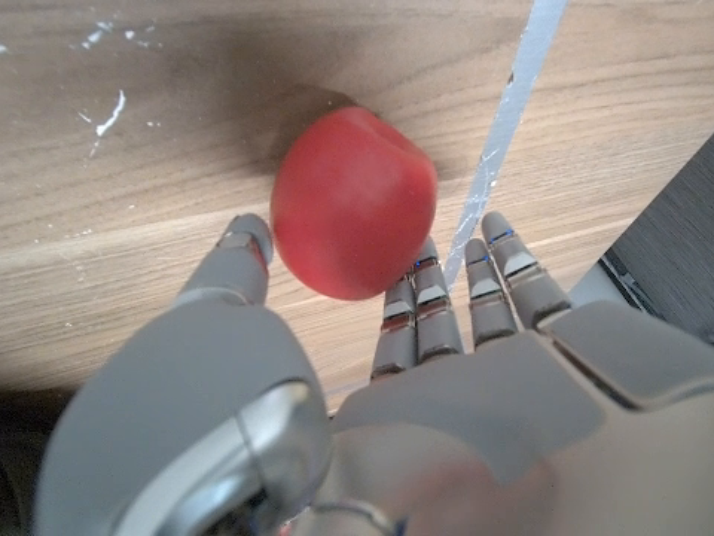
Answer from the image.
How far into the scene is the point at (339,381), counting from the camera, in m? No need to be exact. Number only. 0.45
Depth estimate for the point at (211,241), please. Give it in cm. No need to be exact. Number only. 21
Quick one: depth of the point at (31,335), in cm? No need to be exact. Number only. 23
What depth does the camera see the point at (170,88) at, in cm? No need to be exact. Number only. 14
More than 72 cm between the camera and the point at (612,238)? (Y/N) N
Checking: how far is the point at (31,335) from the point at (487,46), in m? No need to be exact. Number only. 0.31
